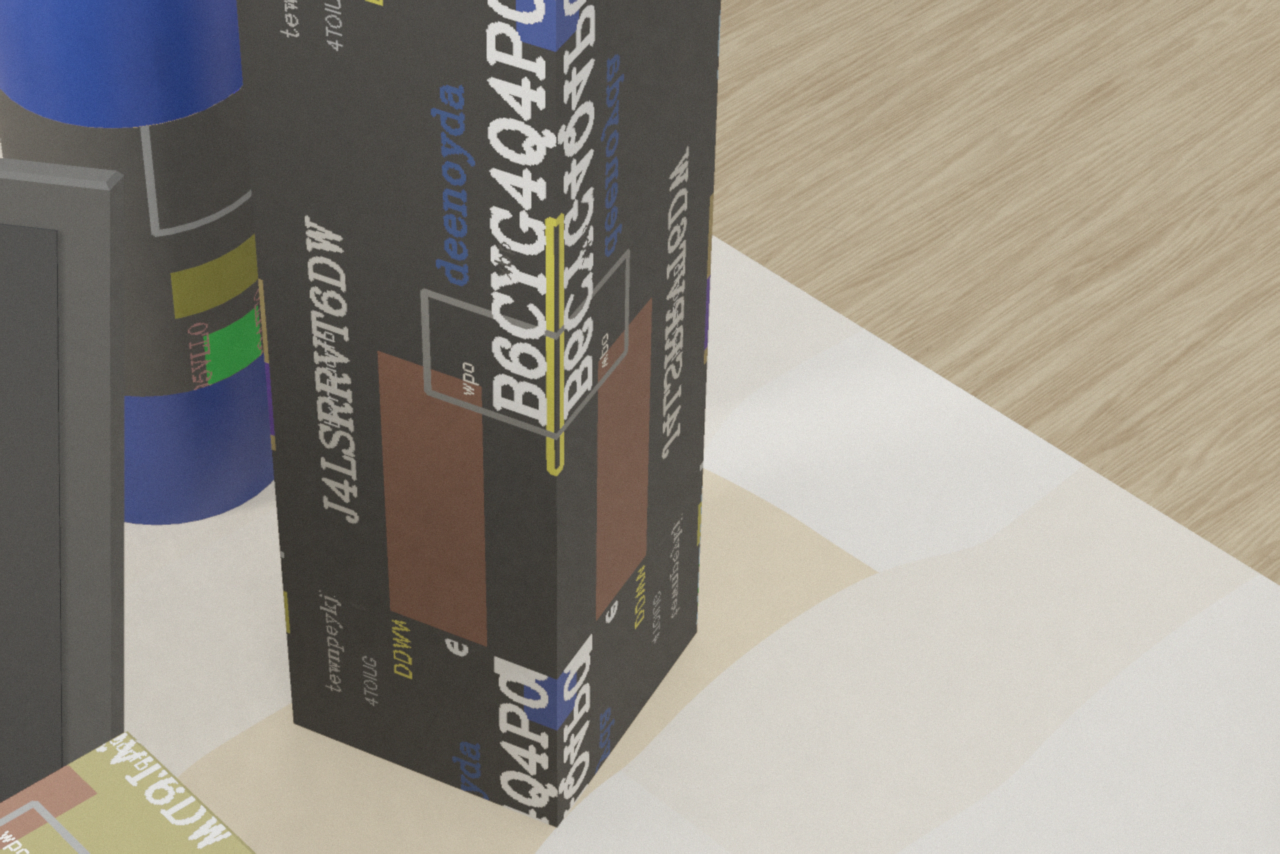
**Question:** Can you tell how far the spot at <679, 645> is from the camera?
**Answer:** 722 mm

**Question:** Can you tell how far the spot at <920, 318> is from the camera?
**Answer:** 2147 mm

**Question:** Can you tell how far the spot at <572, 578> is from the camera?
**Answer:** 645 mm

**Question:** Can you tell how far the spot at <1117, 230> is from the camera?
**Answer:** 2225 mm

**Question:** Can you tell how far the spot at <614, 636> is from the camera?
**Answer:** 679 mm

